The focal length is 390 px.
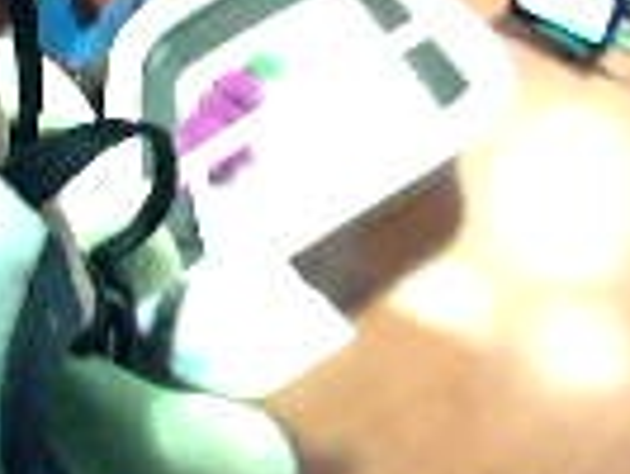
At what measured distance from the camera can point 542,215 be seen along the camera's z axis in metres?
0.281

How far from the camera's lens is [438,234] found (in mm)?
316

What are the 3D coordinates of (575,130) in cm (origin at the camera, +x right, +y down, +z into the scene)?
(23.3, -9.0, 28.6)

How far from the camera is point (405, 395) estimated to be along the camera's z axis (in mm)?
291

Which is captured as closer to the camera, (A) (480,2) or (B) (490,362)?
(B) (490,362)

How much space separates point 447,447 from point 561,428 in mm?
85

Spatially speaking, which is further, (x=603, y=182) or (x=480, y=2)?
(x=480, y=2)

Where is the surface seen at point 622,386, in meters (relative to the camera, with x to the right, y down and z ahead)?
(0.210, 0.134, 0.222)

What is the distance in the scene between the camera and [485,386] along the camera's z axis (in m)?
0.267

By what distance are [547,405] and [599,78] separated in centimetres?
31.7

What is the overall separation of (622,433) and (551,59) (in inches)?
14.46

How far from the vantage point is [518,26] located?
1.119 ft

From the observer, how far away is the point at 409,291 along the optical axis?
1.028 ft

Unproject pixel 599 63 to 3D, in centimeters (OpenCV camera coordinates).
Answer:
(28.5, -17.0, 29.0)

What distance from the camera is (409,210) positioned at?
0.333 metres

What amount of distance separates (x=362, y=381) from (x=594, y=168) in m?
0.269

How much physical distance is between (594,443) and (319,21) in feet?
1.586

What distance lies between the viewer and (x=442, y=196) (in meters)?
0.324

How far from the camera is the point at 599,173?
26.7 cm

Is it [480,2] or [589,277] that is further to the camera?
[480,2]

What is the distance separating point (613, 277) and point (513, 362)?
0.343 feet
